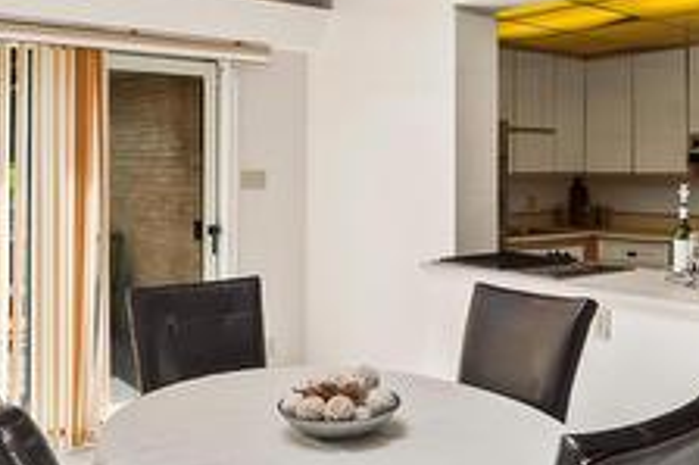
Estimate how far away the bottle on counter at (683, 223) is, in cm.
299.8
